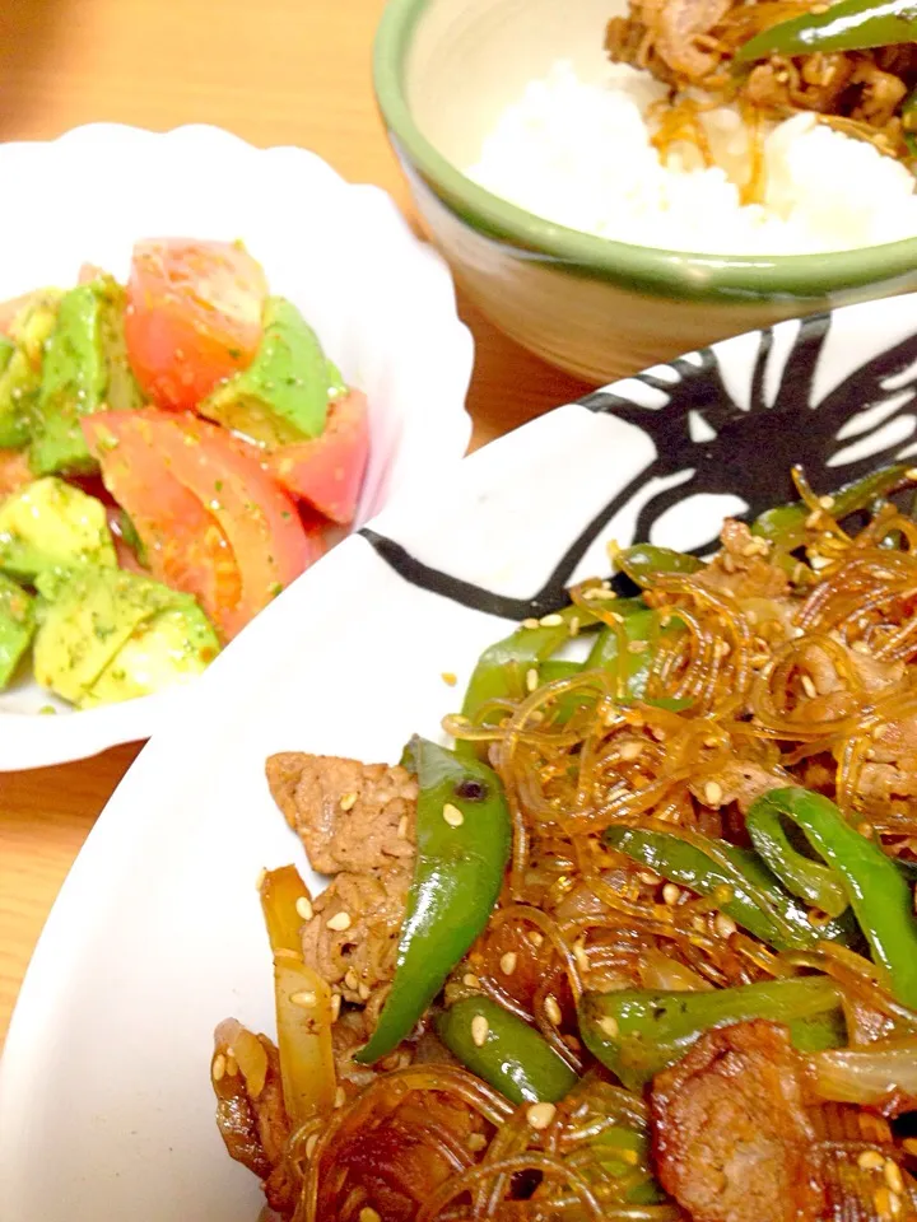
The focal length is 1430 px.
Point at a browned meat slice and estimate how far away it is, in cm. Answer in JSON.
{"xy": [345, 810], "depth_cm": 22.1}
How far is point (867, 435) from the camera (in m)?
0.249
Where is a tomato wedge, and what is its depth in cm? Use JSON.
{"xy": [201, 511], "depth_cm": 28.7}
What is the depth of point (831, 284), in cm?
23.5
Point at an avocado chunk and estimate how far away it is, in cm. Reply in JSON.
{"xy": [80, 376], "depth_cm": 29.9}
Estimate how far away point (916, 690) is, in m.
0.220
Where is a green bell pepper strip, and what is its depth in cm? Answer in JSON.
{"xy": [445, 884], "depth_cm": 21.1}
